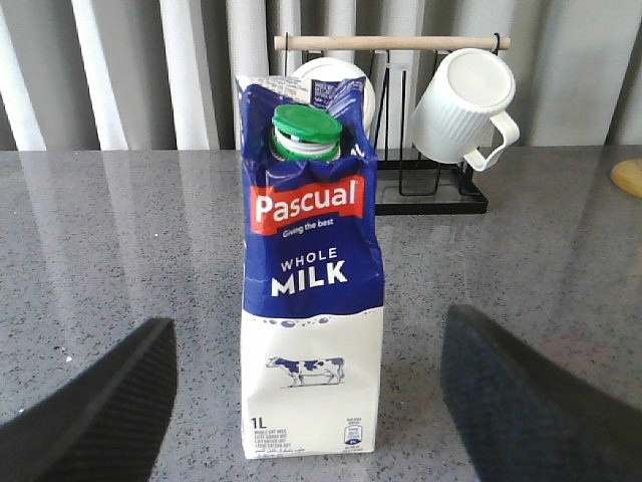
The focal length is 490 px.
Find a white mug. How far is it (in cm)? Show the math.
Location: (468, 94)
Edges: (444, 163), (501, 60)
Span in pixels = √((501 − 444)² + (163 − 60)²) = 118 px
Real span ≈ 11.7 cm
Distance = focal length × real span / span in pixels = 490 × 11.7 / 118 = 48.6 cm
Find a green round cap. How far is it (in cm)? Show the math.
Location: (308, 123)
Edges: (275, 113), (339, 132)
Span in pixels = √((339 − 275)² + (132 − 113)²) = 67 px
Real span ≈ 2.8 cm
Distance = focal length × real span / span in pixels = 490 × 2.8 / 67 = 20.5 cm
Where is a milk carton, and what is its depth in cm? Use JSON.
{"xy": [313, 286], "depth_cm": 22.3}
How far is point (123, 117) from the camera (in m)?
0.679
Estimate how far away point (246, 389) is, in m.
0.254
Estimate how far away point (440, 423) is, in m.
0.307
